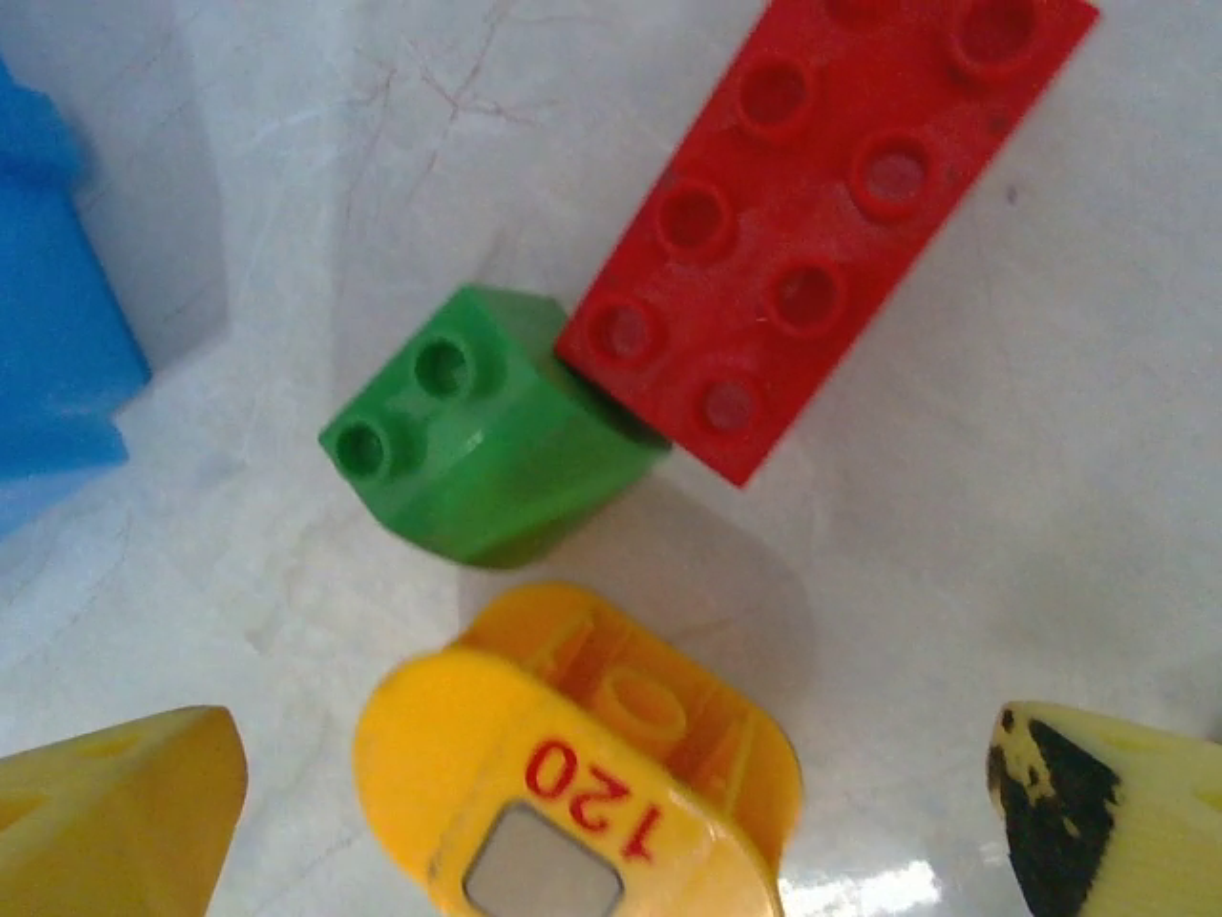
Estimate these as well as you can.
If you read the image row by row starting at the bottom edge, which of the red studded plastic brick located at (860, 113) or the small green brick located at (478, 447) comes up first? the small green brick
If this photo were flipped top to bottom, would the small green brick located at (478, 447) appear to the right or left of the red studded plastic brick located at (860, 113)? left
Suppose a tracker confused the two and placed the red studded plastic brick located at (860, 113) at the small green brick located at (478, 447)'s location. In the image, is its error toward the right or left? left
